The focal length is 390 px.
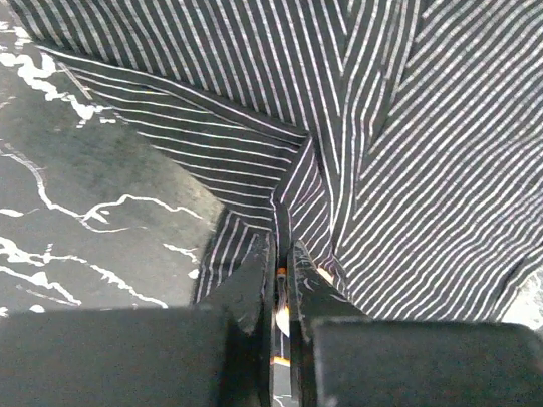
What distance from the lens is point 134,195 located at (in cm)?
19.5

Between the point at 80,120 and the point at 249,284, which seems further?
the point at 80,120

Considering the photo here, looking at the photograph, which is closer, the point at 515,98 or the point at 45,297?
the point at 515,98

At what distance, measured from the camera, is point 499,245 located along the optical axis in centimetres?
20.8

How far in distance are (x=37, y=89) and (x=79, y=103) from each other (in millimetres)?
18

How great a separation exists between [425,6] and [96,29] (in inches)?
5.42

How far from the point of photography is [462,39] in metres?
0.165

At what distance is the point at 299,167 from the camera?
7.17 inches

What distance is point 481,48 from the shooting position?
16.6 cm

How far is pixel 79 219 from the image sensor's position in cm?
20.0

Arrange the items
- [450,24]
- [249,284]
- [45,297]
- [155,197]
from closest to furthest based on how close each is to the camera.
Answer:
[249,284]
[450,24]
[155,197]
[45,297]

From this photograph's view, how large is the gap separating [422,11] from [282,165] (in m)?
0.090

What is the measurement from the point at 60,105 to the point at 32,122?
0.016 metres

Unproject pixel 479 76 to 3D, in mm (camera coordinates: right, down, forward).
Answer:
(95, -58, 171)

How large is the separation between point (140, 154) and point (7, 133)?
0.059m

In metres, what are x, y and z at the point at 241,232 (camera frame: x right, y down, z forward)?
(-0.015, 0.015, 0.202)

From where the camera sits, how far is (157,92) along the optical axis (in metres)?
0.172

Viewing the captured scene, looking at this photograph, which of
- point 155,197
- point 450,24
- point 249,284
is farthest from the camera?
point 155,197

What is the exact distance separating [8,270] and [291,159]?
160 mm

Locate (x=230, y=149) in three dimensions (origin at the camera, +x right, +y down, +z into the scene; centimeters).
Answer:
(-1.9, -2.5, 18.1)

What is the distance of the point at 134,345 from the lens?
34mm

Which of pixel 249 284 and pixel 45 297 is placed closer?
pixel 249 284

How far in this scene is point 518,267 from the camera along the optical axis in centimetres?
21.4
